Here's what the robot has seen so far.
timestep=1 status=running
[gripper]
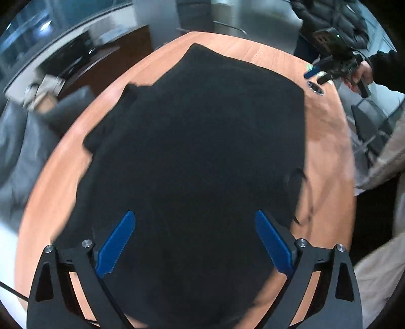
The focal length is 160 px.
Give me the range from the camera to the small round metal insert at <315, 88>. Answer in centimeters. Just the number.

32.7

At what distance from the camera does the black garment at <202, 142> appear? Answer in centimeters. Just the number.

24.8

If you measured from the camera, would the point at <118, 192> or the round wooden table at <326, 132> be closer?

point at <118, 192>

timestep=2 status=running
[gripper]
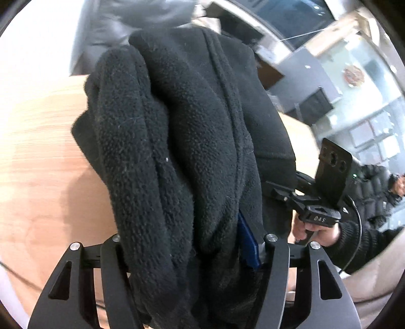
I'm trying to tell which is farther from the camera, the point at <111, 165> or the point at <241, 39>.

point at <241, 39>

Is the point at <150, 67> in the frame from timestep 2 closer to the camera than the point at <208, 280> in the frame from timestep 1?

yep

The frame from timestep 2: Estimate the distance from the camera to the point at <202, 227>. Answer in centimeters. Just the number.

8.0

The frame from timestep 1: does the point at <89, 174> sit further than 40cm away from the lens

nope

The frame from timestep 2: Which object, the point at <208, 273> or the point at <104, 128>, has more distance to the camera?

point at <208, 273>

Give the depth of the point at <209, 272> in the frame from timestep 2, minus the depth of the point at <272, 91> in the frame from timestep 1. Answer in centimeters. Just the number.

-21.4

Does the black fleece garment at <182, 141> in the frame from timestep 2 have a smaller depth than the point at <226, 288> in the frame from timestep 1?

yep

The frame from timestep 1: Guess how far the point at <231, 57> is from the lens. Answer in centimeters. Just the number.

36.3

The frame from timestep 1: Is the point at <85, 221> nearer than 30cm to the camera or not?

yep

